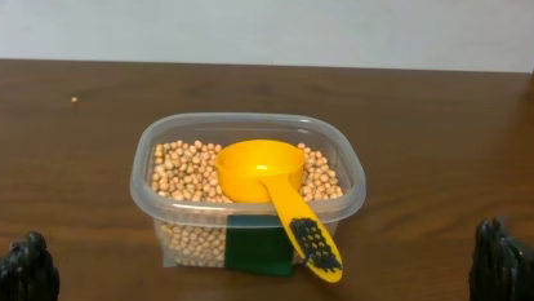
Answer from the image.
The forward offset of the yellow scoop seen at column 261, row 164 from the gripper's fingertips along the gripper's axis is 8 inches.
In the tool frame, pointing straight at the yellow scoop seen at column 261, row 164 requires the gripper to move down.
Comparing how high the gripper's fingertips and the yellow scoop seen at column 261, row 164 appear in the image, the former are lower.
